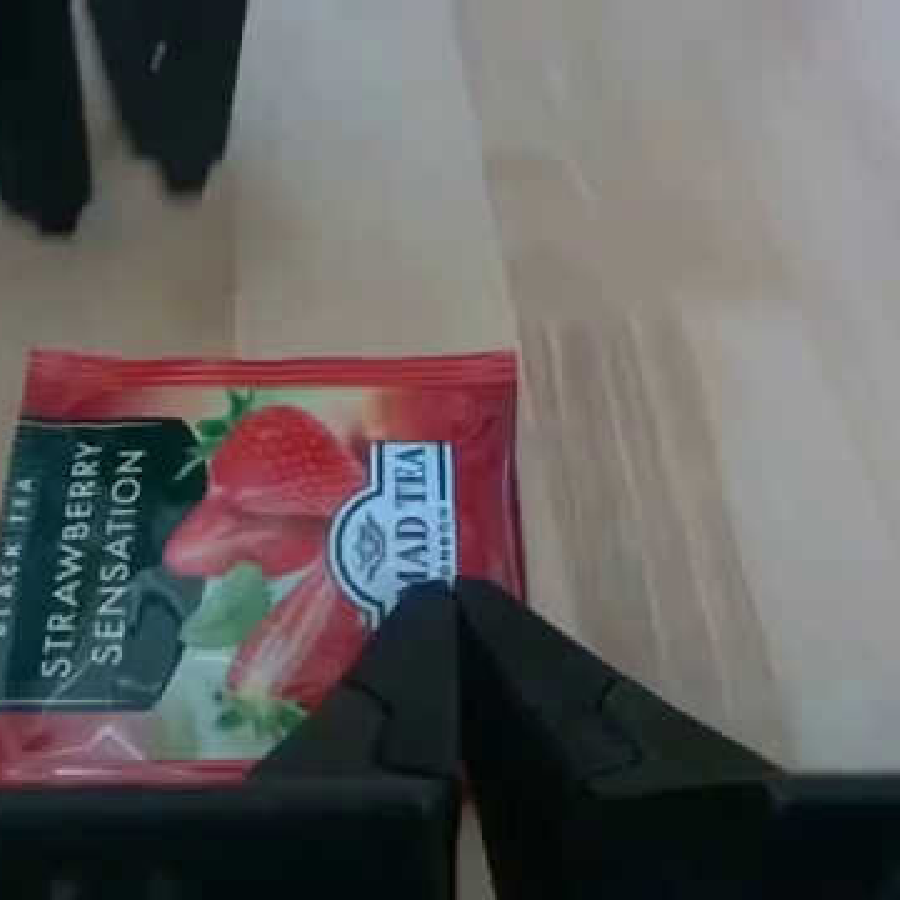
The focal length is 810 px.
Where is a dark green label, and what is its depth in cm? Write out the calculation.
Location: (88, 603)
Opposite edges: (72, 708), (123, 420)
Apparent span = sqrt((123 - 72)**2 + (708 - 420)**2) = 292 px
Real span ~ 3.9 cm
Distance from the camera = focal length * real span / apparent span = 810 * 3.9 / 292 = 10.8 cm
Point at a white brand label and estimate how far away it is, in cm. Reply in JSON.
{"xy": [403, 561], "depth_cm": 10.5}
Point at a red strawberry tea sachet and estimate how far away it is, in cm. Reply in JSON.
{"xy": [243, 496], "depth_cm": 11.0}
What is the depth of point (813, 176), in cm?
12.4
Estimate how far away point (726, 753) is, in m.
0.060
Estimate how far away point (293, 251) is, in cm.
12.6
